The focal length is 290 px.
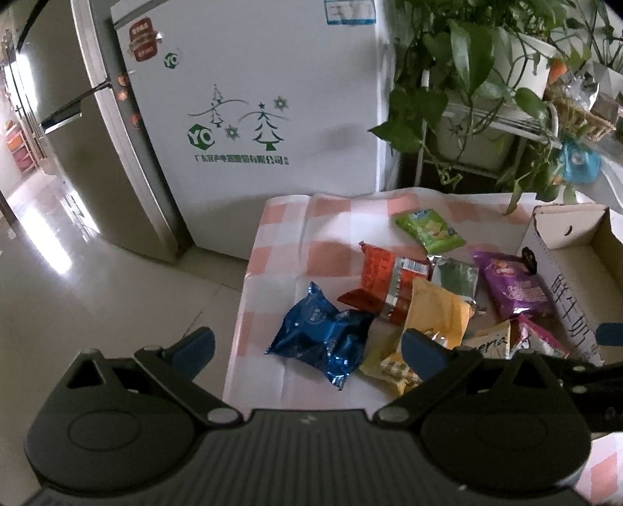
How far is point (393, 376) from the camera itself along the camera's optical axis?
0.220m

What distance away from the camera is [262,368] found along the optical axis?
0.256m

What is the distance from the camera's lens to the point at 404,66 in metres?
0.389

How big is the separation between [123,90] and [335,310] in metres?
0.640

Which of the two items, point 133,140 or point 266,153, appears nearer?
point 266,153

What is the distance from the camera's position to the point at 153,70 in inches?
15.91

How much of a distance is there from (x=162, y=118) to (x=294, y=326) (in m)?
0.505

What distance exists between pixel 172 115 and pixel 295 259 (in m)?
0.390

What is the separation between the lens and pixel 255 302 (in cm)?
31.9

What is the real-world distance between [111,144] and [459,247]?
68.5 cm

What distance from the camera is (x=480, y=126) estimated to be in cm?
31.7

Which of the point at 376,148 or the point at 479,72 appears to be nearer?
the point at 479,72

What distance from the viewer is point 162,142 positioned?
52.6 centimetres

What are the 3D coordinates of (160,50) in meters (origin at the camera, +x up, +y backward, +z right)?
(0.381, -0.369, -0.266)

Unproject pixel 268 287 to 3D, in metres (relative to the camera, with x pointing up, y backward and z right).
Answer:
(-0.029, -0.330, -0.046)

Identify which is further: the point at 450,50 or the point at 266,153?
the point at 266,153

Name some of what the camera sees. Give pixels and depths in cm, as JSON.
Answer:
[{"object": "tiled floor", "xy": [97, 292], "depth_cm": 75.3}, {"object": "pink checked tablecloth", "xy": [280, 234], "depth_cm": 39.8}, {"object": "white freezer", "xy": [253, 97], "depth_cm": 39.1}, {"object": "grey fridge", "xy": [78, 156], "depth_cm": 57.8}]

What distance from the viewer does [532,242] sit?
0.941 ft
